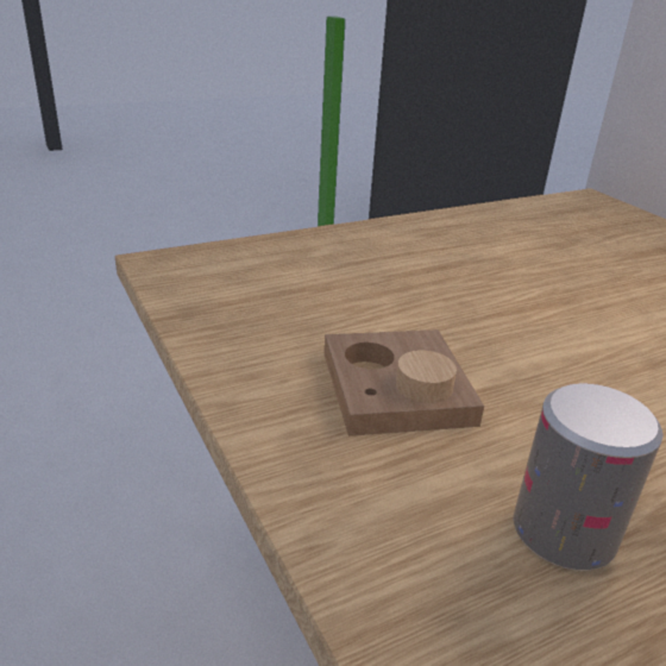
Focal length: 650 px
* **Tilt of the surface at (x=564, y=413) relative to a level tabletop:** 0°
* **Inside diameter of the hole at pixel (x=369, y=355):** 5 cm
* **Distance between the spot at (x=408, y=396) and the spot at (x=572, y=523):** 18 cm
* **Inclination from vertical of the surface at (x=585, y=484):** 0°
